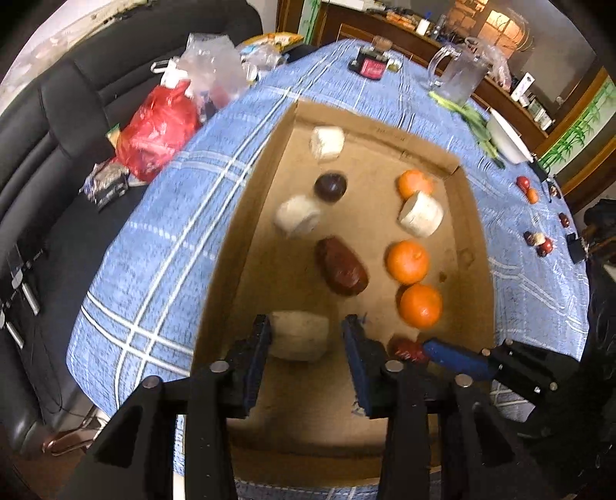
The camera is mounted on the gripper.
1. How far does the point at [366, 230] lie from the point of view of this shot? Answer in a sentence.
It's 0.19 metres away.
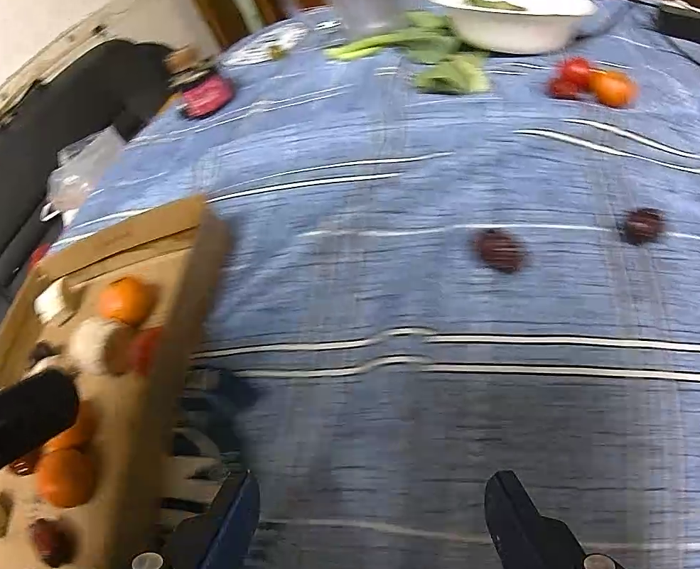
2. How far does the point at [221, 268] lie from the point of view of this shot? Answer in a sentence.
It's 0.27 metres away.
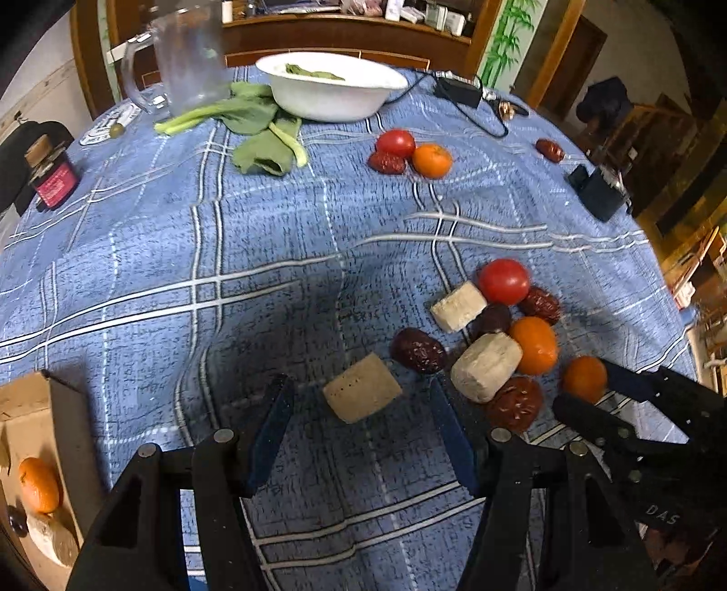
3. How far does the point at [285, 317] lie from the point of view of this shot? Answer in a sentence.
It's 0.12 metres away.
